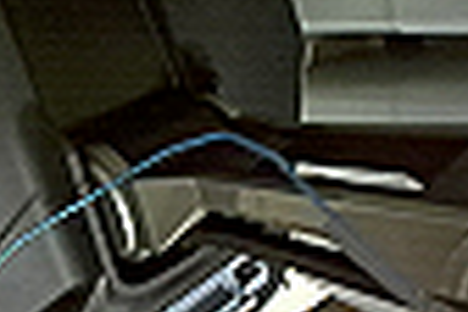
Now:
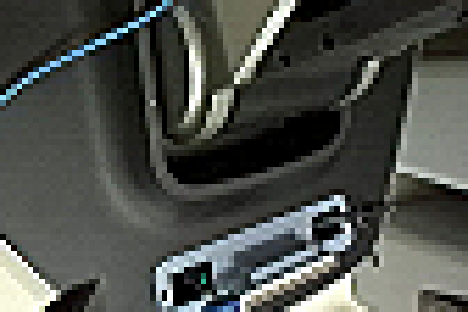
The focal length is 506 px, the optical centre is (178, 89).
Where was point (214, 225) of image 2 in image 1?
[161, 300]
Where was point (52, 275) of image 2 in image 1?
out of view
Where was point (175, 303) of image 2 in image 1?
out of view
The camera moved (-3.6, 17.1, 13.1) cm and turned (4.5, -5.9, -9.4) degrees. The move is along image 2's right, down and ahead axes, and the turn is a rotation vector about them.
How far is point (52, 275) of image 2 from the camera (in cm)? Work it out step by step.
In image 1: out of view, so can't triangulate
Depth by eye ≈ 36.2 cm
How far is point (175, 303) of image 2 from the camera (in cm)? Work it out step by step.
In image 1: out of view, so can't triangulate
Depth by eye ≈ 40.7 cm
